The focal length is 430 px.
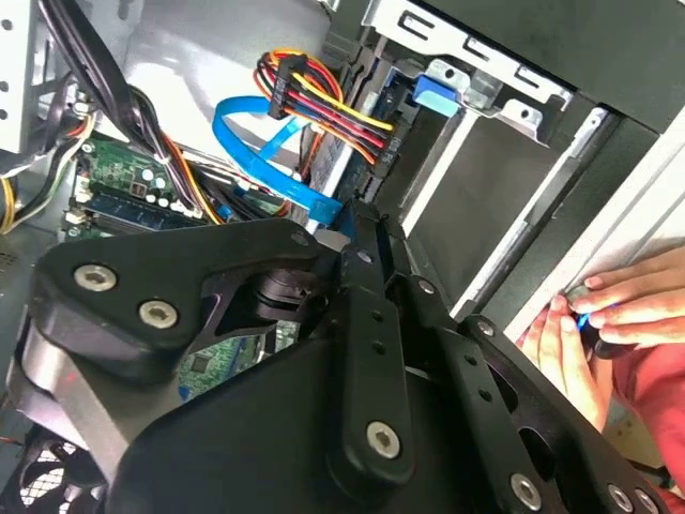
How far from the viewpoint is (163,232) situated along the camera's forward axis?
0.284ft

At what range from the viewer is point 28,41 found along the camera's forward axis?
0.138 meters

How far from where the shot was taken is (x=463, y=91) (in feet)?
0.529

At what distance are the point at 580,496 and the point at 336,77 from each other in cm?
25.7

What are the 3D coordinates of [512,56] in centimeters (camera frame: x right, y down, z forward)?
(6.0, -6.9, 14.6)

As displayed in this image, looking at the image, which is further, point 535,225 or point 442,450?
point 535,225

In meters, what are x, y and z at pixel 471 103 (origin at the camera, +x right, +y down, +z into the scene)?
(0.052, -0.060, 0.168)

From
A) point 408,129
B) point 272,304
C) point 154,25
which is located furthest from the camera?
point 154,25

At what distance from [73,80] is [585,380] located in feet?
1.574

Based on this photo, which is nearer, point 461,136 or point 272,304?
point 272,304

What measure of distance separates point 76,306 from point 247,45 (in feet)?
0.895

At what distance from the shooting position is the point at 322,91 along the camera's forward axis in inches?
6.55

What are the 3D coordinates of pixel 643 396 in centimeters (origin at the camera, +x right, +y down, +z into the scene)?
(47.7, 22.3, 66.0)

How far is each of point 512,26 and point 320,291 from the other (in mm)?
108

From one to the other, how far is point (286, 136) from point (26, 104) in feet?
0.428

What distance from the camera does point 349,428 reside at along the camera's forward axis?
0.201 ft

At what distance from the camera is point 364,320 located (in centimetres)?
8.7

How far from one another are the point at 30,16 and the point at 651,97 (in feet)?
0.703

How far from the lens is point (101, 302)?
0.065 m

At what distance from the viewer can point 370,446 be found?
6.0 centimetres

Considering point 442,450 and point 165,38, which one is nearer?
point 442,450

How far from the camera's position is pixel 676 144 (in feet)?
1.159

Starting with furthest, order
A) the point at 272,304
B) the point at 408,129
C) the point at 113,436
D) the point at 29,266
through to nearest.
the point at 29,266
the point at 408,129
the point at 272,304
the point at 113,436
